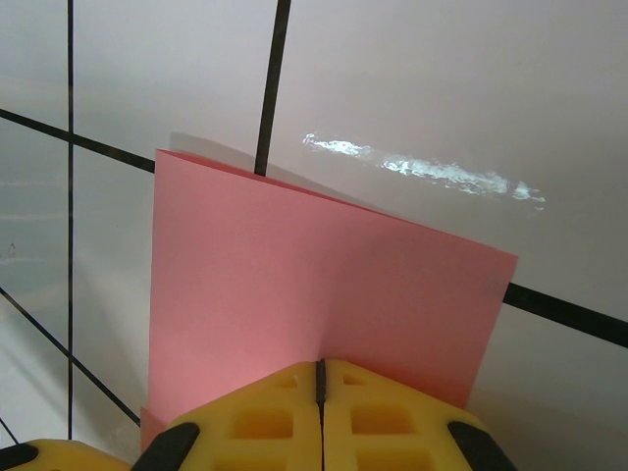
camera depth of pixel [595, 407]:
6 cm
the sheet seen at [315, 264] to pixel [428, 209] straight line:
3 cm
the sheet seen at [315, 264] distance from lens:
9 cm
